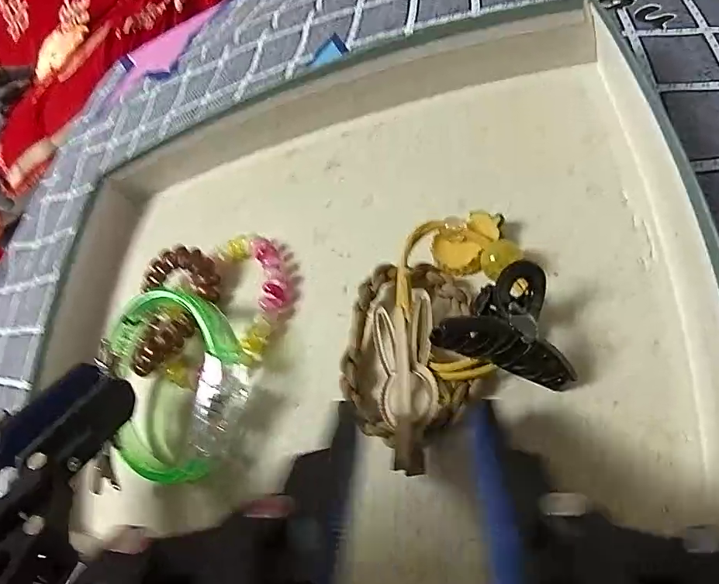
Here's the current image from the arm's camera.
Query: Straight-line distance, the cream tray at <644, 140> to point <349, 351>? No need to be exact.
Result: 12 centimeters
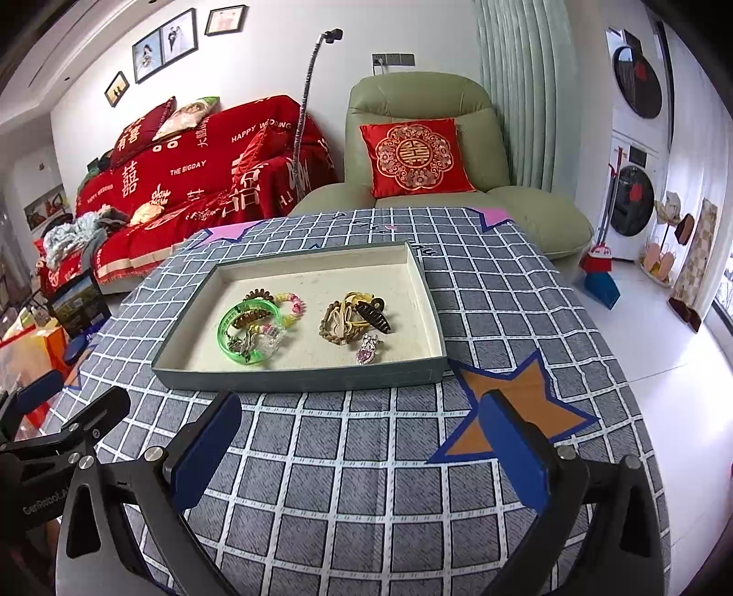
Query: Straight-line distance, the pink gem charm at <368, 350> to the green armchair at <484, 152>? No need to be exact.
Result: 119 centimeters
